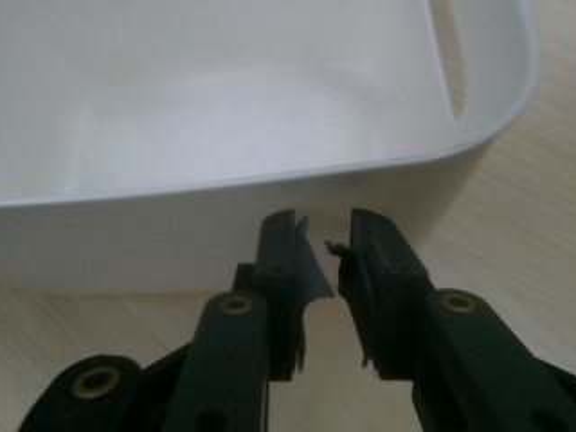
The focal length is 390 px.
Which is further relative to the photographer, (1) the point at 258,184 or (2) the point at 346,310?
(2) the point at 346,310

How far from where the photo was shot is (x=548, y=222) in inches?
8.89

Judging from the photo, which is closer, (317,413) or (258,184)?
(258,184)

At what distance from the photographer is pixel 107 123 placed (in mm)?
292

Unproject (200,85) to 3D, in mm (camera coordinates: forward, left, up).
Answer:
(294, 66, 98)

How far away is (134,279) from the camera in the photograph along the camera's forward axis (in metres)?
0.195

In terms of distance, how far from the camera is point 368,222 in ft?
0.308

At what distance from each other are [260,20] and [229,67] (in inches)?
1.56

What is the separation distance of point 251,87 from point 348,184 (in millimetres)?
219

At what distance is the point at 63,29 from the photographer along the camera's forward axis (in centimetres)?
26.4

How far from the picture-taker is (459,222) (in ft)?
0.761

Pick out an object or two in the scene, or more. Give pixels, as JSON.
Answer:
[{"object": "bin wall", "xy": [87, 243]}]

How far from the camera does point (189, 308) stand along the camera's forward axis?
0.232 m

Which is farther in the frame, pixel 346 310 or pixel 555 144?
pixel 555 144

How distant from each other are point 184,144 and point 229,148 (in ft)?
0.110

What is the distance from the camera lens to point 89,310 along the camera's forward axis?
0.784 ft

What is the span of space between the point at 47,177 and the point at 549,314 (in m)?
0.317

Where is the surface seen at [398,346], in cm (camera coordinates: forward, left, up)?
(7.8, -2.2, -2.6)
